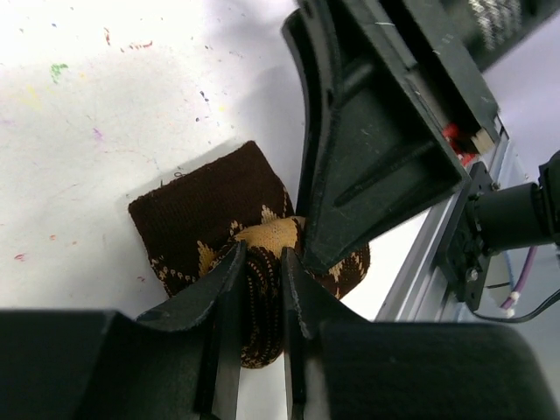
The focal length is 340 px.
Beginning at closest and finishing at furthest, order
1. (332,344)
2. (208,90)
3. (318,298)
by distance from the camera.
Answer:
(332,344) < (318,298) < (208,90)

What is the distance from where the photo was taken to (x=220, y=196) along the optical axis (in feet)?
0.516

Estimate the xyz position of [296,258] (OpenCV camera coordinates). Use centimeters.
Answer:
(0.6, 1.7, 12.6)

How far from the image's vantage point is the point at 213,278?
0.103 metres

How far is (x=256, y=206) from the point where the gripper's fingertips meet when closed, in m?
0.025

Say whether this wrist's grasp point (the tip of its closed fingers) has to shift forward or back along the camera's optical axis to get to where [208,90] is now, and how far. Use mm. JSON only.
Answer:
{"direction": "forward", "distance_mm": 42}

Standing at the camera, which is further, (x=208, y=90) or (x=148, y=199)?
(x=208, y=90)

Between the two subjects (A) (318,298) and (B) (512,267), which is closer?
(A) (318,298)

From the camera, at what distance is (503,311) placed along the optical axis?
14.72 inches

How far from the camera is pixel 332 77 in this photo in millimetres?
127

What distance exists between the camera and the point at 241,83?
0.209 metres

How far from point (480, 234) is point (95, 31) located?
1.182 ft

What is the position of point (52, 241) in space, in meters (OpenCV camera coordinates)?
(-0.084, 0.011, 0.126)

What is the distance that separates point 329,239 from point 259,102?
0.353 feet

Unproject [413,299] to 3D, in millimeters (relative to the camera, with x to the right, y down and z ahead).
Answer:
(106, 69, 267)

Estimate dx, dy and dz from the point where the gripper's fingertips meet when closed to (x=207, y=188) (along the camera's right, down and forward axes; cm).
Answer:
(-2.7, -2.8, 0.7)

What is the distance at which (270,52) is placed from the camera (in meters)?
0.234

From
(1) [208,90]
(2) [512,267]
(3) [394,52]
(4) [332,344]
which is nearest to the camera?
(4) [332,344]

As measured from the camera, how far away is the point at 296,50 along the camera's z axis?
0.165 metres

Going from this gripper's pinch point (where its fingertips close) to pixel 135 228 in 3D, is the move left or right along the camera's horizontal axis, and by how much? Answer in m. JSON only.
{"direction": "left", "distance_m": 0.056}

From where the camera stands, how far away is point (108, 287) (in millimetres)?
135

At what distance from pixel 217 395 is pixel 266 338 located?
5.9 centimetres

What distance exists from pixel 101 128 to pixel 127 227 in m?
0.045

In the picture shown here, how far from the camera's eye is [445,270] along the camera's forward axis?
305mm

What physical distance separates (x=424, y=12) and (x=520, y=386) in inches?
4.97

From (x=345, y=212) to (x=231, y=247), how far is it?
2.02 inches

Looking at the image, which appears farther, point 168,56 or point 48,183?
point 168,56
